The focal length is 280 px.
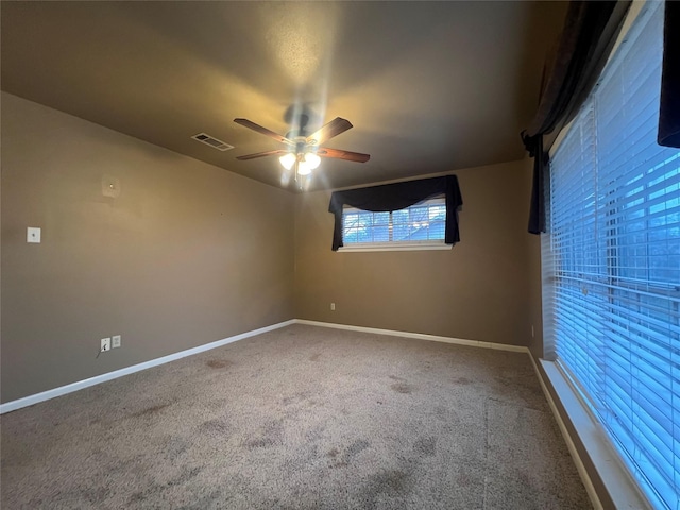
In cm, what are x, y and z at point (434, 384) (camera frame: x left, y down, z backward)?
(-86, 118, -253)

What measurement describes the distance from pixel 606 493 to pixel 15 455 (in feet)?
9.97

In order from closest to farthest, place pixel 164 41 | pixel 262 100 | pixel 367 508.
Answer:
pixel 367 508, pixel 164 41, pixel 262 100

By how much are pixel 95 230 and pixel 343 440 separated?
2860mm

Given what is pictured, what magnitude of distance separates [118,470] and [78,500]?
0.20 metres

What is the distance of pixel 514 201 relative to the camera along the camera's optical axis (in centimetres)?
353

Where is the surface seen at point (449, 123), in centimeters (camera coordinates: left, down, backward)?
(-101, -120, -254)

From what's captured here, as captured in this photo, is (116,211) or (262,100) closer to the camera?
(262,100)

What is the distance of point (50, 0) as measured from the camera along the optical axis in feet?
4.45

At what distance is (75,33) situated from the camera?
1.55 m

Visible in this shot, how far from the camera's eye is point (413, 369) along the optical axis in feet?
9.46

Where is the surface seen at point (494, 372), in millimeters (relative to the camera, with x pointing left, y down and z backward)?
(-1548, 1176, -2775)

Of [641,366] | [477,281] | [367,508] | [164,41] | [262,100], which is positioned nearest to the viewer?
[641,366]

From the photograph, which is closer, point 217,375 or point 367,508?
point 367,508

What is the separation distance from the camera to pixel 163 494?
1344 mm

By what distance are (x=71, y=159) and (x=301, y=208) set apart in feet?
10.1

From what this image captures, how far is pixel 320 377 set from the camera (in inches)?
105

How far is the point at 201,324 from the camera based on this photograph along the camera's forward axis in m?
3.50

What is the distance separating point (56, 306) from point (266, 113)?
243 centimetres

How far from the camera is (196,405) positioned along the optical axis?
218cm

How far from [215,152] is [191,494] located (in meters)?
3.09

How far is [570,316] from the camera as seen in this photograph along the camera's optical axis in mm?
1978

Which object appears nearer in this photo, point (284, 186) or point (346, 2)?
point (346, 2)
